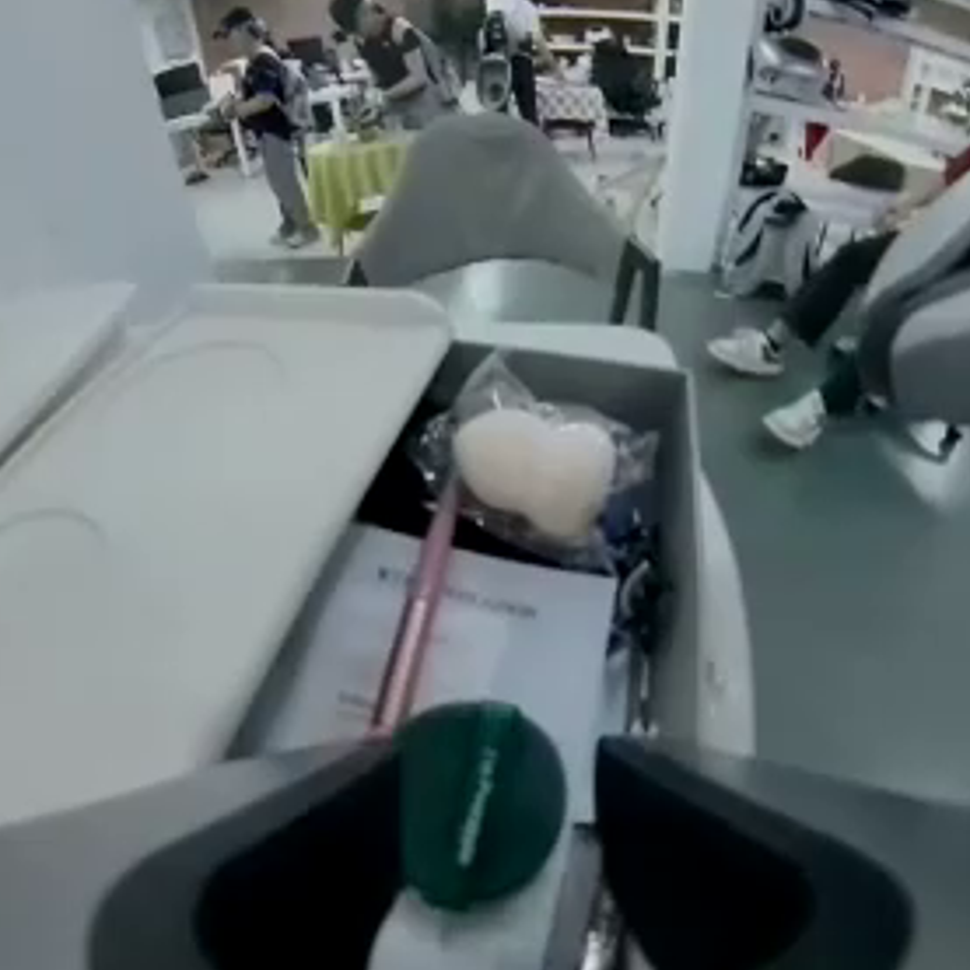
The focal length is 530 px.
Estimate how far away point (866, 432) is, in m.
1.44
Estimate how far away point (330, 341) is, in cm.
21.2
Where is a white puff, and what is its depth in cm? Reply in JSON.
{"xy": [541, 470], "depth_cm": 17.6}
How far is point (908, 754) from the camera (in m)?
0.81
